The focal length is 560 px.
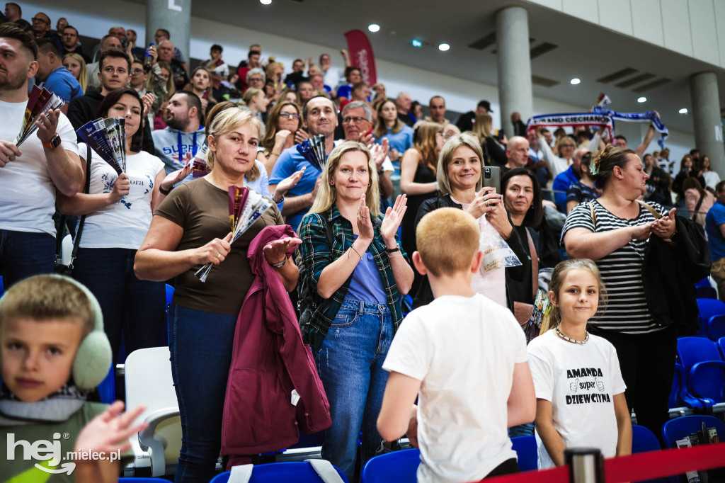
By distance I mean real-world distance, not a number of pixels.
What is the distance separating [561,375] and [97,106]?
9.81ft

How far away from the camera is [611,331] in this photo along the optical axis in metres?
2.71

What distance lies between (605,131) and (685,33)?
646cm

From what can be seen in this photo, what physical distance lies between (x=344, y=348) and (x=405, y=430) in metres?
0.82

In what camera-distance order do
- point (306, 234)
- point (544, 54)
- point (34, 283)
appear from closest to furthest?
point (34, 283) < point (306, 234) < point (544, 54)

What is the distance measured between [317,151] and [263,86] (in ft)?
14.0

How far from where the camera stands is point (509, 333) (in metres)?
1.48

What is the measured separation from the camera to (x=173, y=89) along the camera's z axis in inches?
233

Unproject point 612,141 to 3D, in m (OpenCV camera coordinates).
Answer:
(3.15, -1.26, 7.12)

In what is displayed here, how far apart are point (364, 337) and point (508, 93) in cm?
839

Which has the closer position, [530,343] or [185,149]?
[530,343]

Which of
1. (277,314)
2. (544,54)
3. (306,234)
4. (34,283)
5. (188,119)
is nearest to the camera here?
(34,283)

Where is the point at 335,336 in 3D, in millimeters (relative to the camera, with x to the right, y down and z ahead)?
(-103, 367, 2191)

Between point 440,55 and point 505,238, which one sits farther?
point 440,55

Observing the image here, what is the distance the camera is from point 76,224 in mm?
2893

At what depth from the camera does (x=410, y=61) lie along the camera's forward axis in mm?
12938

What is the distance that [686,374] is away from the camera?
11.9 feet

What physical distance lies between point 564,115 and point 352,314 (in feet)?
19.2

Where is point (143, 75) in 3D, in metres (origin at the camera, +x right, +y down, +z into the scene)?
(-2.06, -1.56, 5.30)

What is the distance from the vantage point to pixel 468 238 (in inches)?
59.6

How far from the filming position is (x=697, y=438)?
2.59 metres

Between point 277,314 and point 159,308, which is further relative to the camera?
point 159,308

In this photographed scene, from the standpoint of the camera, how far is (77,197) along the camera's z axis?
2613 millimetres
